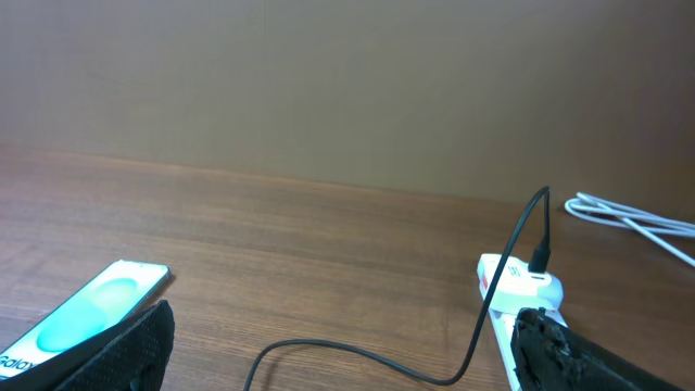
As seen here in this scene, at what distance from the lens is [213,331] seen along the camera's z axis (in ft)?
1.056

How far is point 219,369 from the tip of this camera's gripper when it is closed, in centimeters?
24.3

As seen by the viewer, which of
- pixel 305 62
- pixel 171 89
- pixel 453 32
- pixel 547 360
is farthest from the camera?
pixel 171 89

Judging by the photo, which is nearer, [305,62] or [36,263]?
[36,263]

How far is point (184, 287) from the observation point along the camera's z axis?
37.1cm

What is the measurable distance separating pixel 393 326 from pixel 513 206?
0.380 metres

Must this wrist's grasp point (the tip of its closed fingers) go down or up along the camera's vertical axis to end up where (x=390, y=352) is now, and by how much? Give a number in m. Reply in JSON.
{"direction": "down", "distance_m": 0.107}

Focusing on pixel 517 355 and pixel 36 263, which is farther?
pixel 36 263

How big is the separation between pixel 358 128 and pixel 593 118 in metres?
0.370

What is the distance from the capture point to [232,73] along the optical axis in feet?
1.930

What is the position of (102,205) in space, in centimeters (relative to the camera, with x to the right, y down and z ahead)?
(-35.6, 1.7, 51.5)

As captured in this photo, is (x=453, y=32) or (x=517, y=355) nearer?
(x=517, y=355)

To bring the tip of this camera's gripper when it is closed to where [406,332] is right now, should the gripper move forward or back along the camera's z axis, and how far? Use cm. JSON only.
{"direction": "forward", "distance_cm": 24.2}

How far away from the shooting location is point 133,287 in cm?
35.4

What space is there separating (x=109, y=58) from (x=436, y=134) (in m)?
0.576

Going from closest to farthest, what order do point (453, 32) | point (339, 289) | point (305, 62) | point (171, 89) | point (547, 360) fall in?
point (547, 360)
point (339, 289)
point (453, 32)
point (305, 62)
point (171, 89)

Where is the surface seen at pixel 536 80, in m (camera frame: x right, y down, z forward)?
(0.295, -0.174, 0.535)

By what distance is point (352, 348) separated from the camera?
1.035 ft

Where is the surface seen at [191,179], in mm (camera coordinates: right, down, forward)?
(-268, -26, 619)

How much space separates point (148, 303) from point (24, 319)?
102 millimetres

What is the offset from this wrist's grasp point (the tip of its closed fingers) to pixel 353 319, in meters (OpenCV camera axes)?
(0.010, 0.089, 0.253)

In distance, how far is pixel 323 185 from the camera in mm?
638

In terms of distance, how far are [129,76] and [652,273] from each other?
0.853m

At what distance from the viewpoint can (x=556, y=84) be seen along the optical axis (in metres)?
0.533

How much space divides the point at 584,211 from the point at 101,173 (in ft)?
2.752

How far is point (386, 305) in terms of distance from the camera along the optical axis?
36.9cm

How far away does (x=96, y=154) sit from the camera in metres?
0.691
